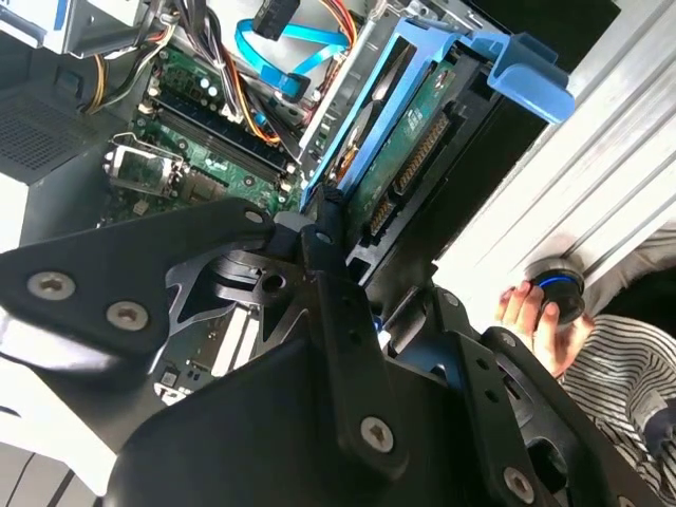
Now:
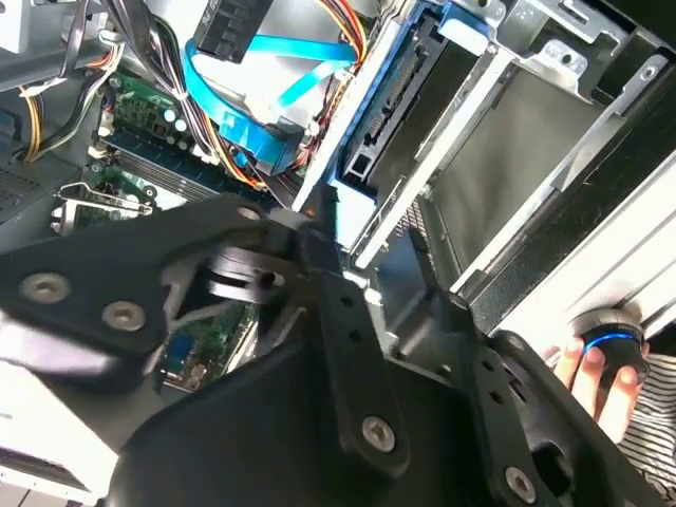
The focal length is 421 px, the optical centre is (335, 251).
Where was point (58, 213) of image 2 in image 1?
[109, 157]
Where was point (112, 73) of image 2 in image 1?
[163, 47]
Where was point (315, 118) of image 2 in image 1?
[317, 88]
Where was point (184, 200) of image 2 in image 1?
[209, 154]
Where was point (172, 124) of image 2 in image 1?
[206, 89]
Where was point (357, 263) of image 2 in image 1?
hidden
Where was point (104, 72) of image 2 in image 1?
[157, 46]
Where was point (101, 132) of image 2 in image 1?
[151, 92]
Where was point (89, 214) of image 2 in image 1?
[130, 161]
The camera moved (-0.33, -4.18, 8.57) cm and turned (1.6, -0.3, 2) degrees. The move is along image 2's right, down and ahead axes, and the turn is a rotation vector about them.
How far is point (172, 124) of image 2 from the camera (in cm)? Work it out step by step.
Match in image 1: (206, 89)
Lens distortion: small
With the camera's turn undone = (206, 89) rotated by (-1.6, 0.3, -2) degrees = (204, 107)
Parallax in x = 204 - 172 = 32 px
Pixels from centre = 204 - 335 = -131 px
Depth = (focal length * move right - pixels from centre * move ahead) / parallax = (421 * (-0.33) - (-131) * 8.57) / 32 = (-138.93 - (-1122.67)) / 32 = 983.74 / 32 = 30.7 cm
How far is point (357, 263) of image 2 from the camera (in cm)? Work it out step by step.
Match in image 1: hidden, so can't triangulate
Estimated depth ~ 20.1 cm
